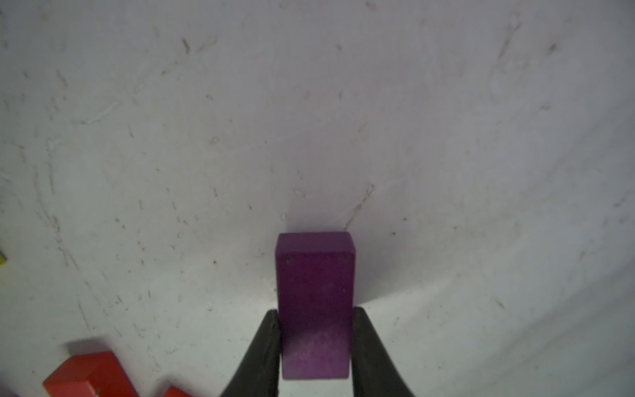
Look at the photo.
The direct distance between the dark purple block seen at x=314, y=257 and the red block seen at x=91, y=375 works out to 13.7 cm.
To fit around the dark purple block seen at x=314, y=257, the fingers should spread 2.8 cm.
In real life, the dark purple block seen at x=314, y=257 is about 5.7 cm long.
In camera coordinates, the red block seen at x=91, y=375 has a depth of 11.4 cm.
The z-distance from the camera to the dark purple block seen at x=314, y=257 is 7.9 cm.
